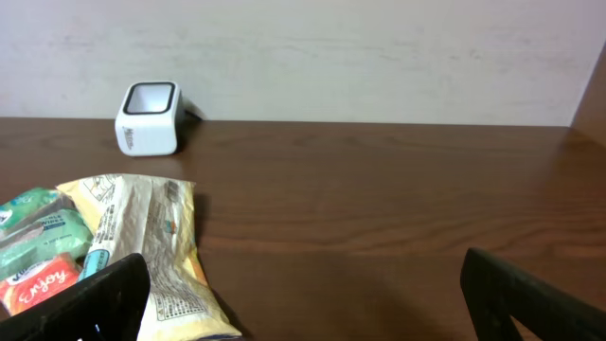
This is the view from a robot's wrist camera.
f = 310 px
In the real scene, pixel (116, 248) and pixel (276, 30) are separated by 17.1 inches, point to point.
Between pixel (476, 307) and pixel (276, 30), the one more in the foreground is pixel (476, 307).
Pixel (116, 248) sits 8.8 inches from the camera.
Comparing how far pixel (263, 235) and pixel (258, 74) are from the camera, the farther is pixel (258, 74).
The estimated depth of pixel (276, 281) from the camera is 11.5 inches.
